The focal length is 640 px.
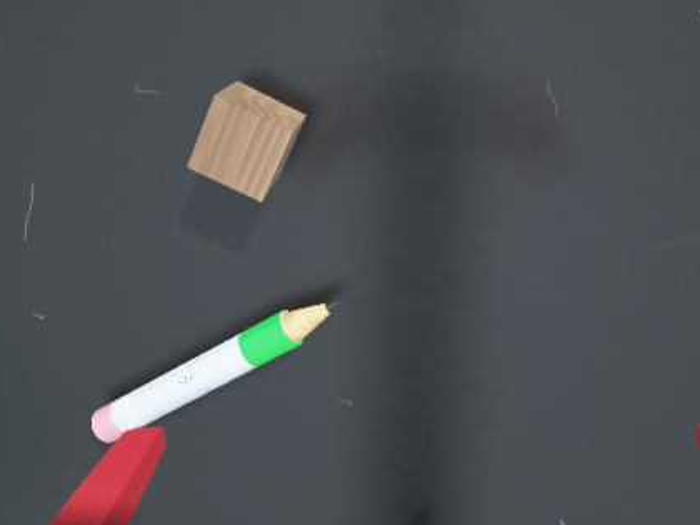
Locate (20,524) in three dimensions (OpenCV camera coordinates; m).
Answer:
(-0.135, 0.108, 0.284)

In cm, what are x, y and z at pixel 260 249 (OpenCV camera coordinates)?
(-2.9, -0.5, 21.8)

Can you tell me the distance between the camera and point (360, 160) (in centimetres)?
20.1

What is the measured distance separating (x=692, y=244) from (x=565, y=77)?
0.232ft

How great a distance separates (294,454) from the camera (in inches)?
10.00

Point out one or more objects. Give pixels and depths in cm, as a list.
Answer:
- marker [209,370]: 22.6 cm
- block [245,140]: 17.9 cm

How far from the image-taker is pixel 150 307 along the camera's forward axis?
232mm

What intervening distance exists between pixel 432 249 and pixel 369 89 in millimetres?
56

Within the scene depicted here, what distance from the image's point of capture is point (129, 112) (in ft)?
0.664

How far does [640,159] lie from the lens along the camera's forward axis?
19.0cm

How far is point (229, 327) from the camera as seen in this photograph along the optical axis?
0.762 feet

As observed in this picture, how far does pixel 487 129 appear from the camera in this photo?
0.192 m

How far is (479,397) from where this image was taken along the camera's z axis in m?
0.234
